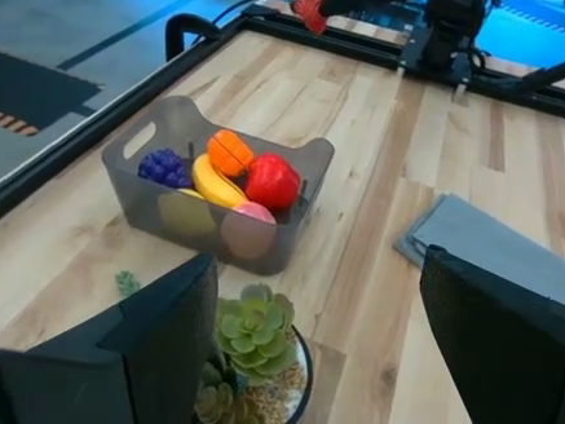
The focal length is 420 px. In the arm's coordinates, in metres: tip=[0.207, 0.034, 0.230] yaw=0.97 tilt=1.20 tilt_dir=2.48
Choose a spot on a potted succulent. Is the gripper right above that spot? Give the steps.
Potted succulent: at (254, 334)
Spot straight below the gripper: below the picture
Error right in the picture ≈ -0.002 m
Error up in the picture ≈ 0.077 m
Picture right, in the arm's axes = (cos(yaw), sin(yaw)) = (cos(0.97), sin(0.97)) = (0.565, 0.825)
Picture up, in the arm's axes = (-sin(yaw), cos(yaw)) = (-0.825, 0.565)
Move = error right × picture right + error up × picture up = -0.002 × (0.565, 0.825) + 0.077 × (-0.825, 0.565) = (-0.065, 0.042) m
New position = tip + move = (0.207, 0.034) + (-0.065, 0.042) = (0.142, 0.076) m
Length of the move = √((-0.065)² + 0.042²) = 0.077 m
Lined up (within 0.02 m)? 0.077 ≥ 0.02, so no
